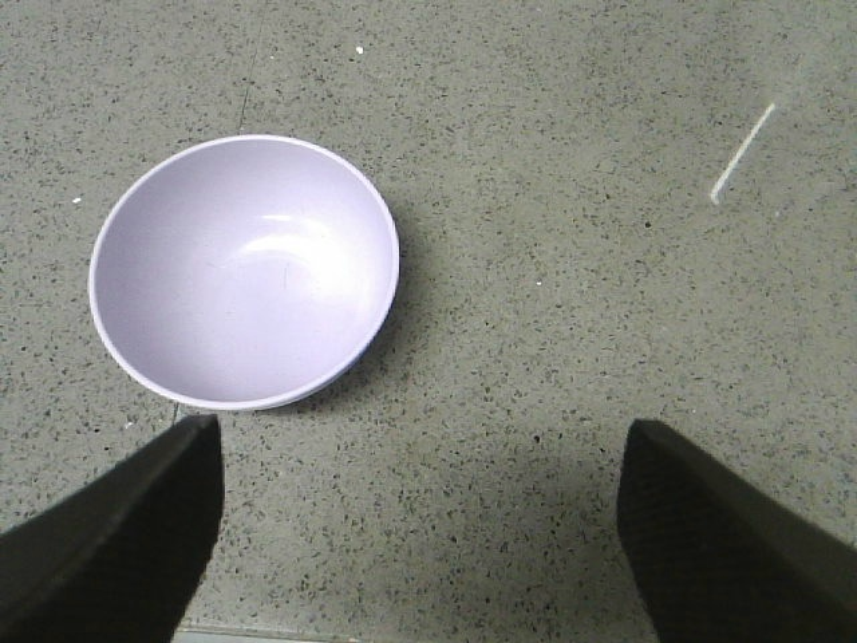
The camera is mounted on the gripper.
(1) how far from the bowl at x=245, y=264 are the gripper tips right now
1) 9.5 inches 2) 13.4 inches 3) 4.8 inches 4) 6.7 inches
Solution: 1) 9.5 inches
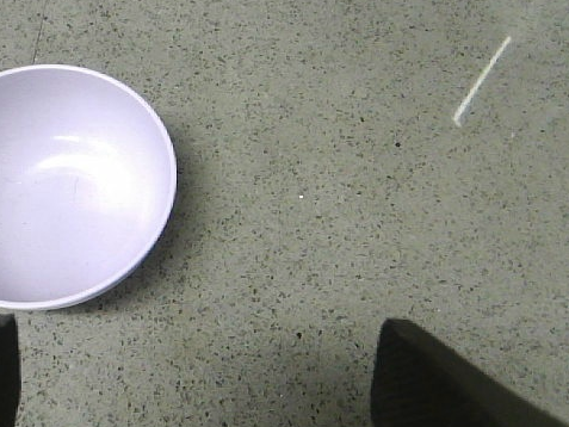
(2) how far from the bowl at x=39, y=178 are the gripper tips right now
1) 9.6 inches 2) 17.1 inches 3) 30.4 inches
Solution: 1) 9.6 inches
